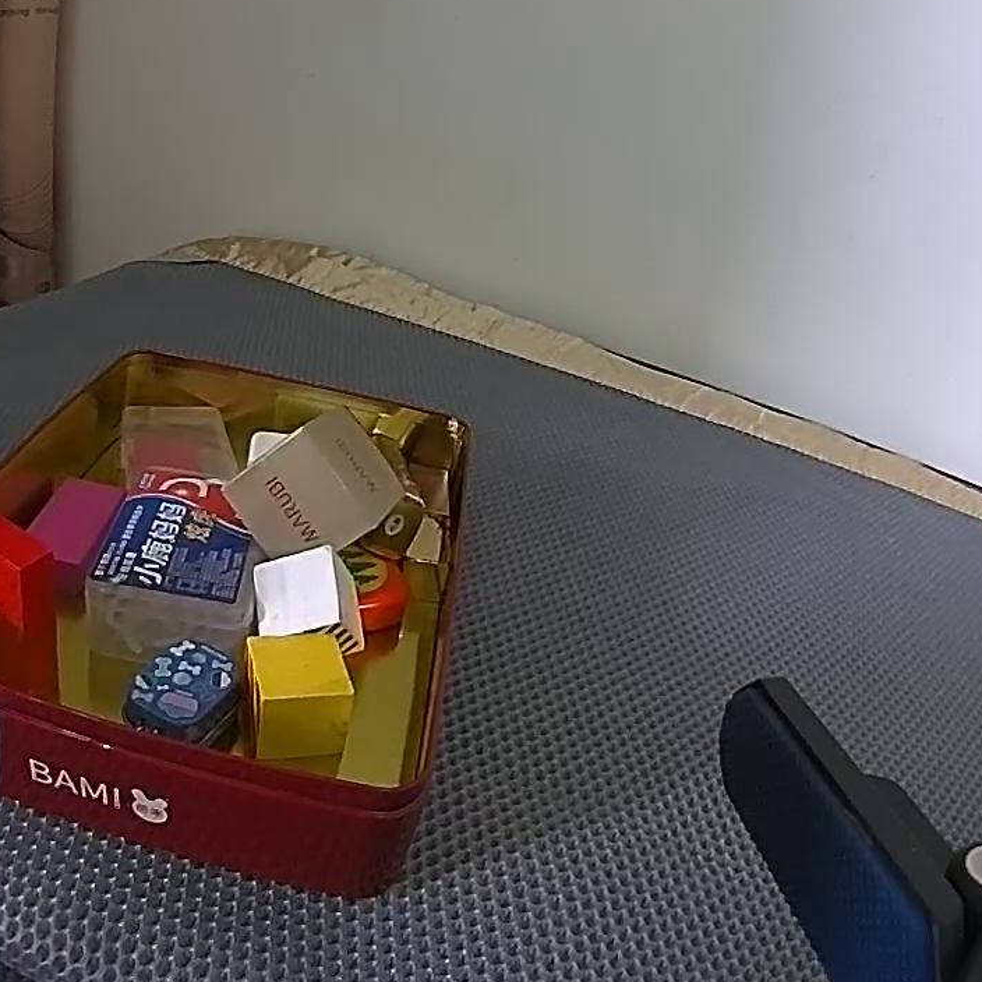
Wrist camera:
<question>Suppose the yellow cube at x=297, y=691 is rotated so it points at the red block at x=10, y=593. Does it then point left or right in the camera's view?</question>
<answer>left</answer>
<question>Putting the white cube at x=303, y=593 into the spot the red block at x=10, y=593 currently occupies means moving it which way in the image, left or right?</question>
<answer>left</answer>
